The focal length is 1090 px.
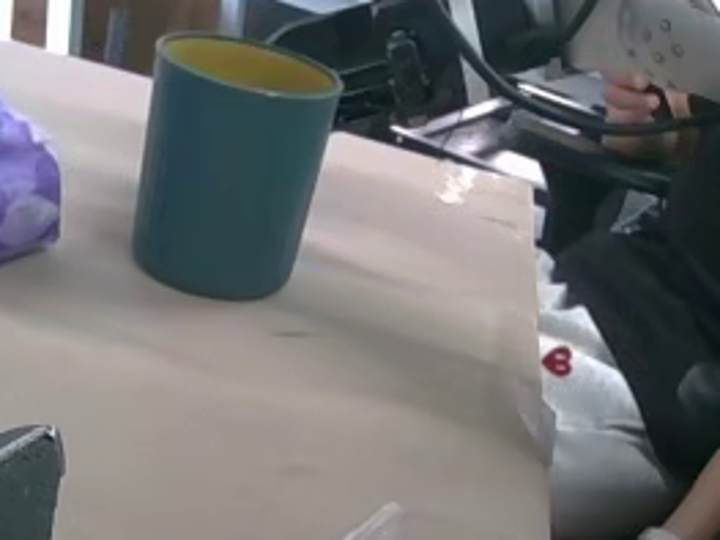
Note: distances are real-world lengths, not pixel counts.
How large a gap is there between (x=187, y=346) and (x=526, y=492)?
139 mm

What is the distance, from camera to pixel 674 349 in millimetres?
969

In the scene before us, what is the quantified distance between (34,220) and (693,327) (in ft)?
2.323

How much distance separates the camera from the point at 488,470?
1.247 ft

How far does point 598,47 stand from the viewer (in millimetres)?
483

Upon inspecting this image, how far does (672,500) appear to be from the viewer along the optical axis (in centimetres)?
91.0

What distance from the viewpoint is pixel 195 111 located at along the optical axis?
42.4cm

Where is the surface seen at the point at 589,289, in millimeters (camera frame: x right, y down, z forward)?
(220, 19, 1043)

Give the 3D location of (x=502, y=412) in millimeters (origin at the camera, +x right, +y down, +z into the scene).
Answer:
(55, 56, 419)

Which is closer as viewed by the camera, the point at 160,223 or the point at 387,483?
the point at 387,483

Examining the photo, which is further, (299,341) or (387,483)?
(299,341)

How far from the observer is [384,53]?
49.0 cm

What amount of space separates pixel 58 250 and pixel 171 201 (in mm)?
57

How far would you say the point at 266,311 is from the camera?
0.453 meters

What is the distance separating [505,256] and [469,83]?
0.365 ft

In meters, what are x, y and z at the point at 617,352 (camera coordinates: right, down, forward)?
(0.236, 0.076, 0.993)

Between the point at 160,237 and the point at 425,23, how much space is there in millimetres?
146

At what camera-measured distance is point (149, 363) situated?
0.395m

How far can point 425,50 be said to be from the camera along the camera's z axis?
0.481 meters

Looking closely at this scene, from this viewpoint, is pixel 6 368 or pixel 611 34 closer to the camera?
pixel 6 368

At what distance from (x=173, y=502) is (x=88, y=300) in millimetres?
129
